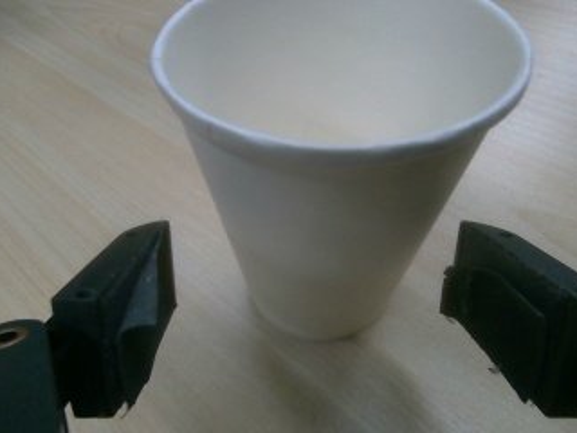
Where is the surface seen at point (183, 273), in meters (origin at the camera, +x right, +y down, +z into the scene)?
(-0.041, 0.022, 0.152)

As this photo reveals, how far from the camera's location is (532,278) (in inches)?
2.84

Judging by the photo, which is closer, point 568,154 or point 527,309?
point 527,309

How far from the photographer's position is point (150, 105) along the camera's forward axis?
22.6cm

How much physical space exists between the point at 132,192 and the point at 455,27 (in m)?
0.147

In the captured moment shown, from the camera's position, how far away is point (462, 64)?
0.092m

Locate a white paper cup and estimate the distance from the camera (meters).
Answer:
[341, 172], 0.060 meters

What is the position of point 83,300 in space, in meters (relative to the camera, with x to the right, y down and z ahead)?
(-0.033, 0.013, 0.061)

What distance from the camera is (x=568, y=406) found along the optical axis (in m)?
0.069

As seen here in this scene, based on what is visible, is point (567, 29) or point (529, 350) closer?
point (529, 350)

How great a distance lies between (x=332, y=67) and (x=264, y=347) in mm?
92

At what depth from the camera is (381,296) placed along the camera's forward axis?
11.5cm

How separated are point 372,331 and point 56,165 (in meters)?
0.172

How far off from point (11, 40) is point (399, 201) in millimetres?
345

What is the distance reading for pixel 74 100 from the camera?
0.234 meters

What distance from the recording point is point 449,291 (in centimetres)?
9.6

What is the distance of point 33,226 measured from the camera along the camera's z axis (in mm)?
170

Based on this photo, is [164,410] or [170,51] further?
[164,410]
